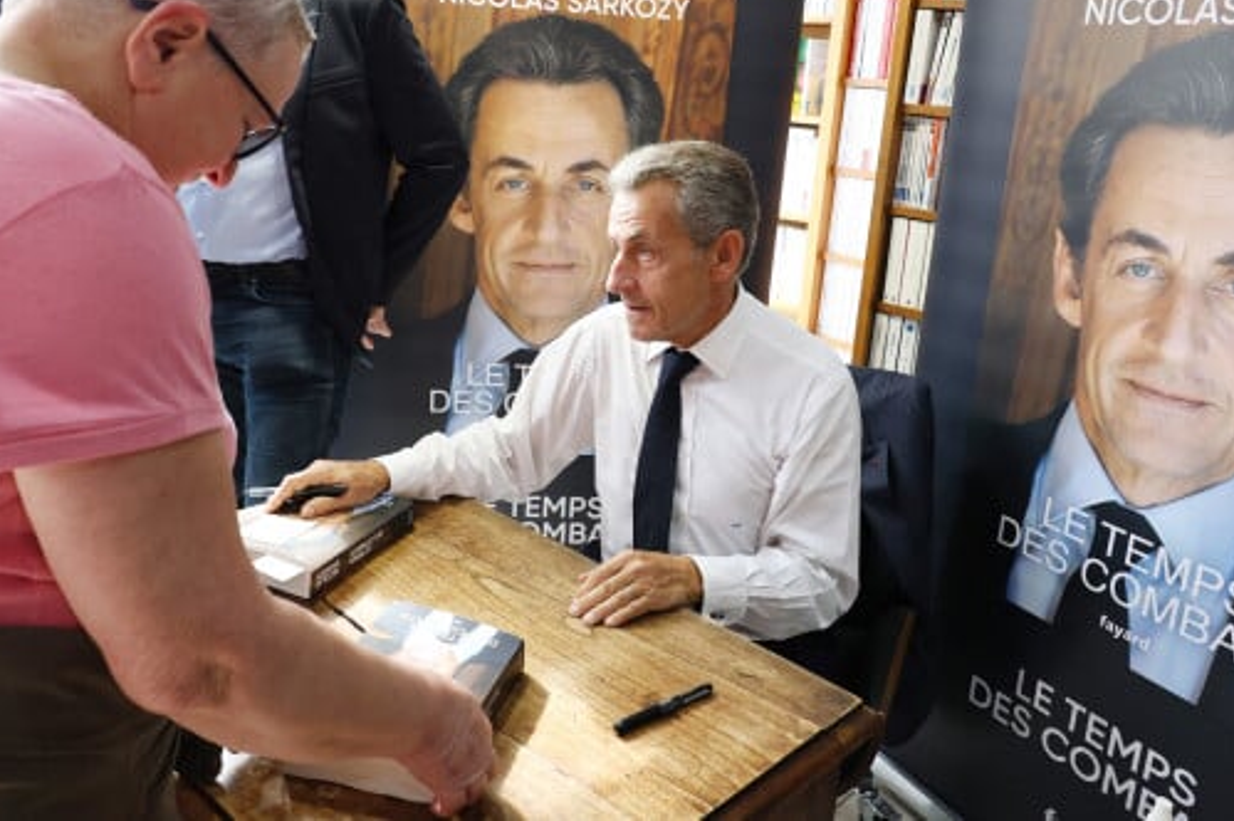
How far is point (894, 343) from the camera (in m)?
4.629
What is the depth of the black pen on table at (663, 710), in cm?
108.9
